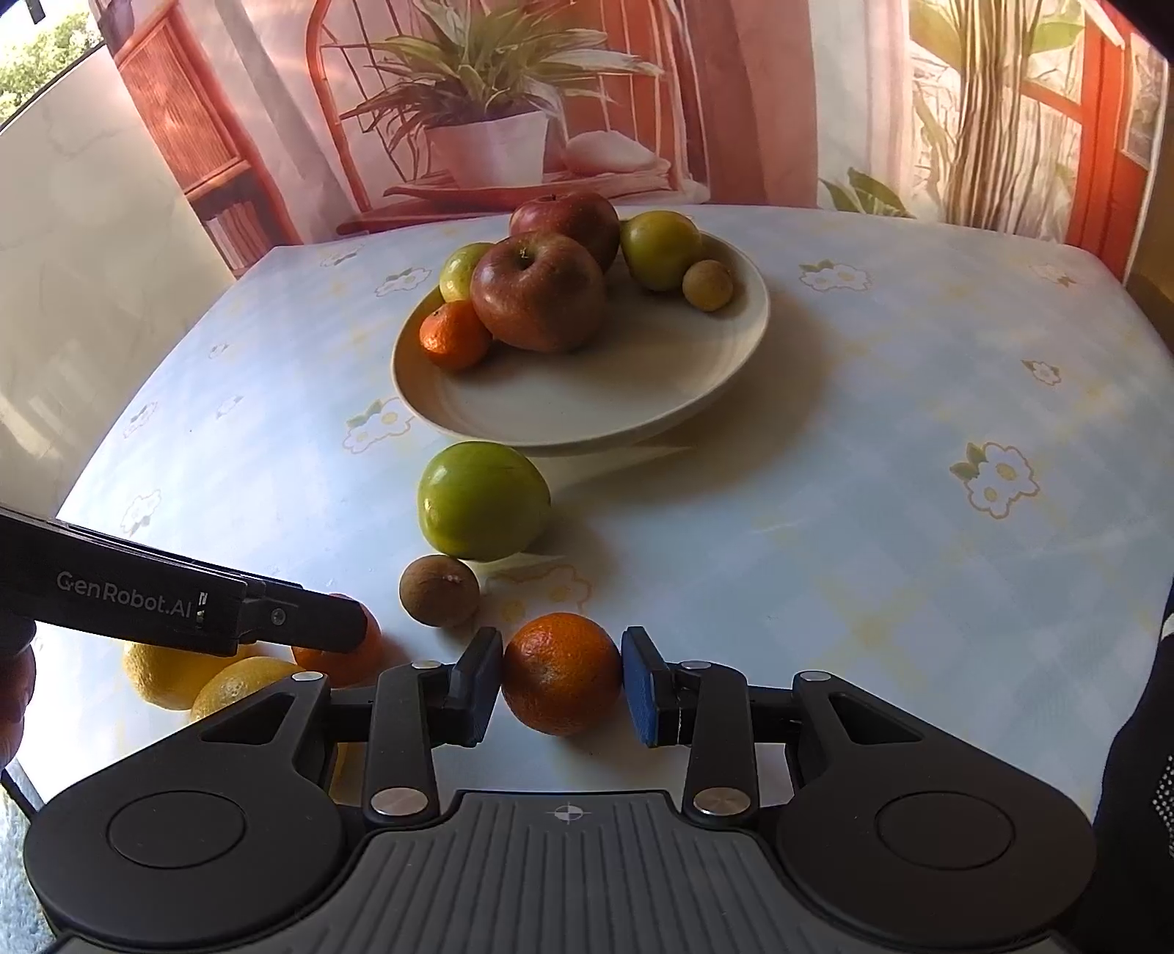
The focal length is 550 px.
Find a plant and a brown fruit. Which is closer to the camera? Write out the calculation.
Plant: pixel (483, 111), depth ≈ 44.3 cm
Brown fruit: pixel (439, 589), depth ≈ 19.0 cm
Comparison: 19.0 < 44.3
Closer: brown fruit
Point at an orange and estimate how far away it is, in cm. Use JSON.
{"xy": [560, 674], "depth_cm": 13.3}
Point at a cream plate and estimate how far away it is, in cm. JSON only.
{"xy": [588, 412], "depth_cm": 24.9}
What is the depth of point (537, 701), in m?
0.13
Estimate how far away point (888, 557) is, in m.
0.18
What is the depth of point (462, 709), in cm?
9.3
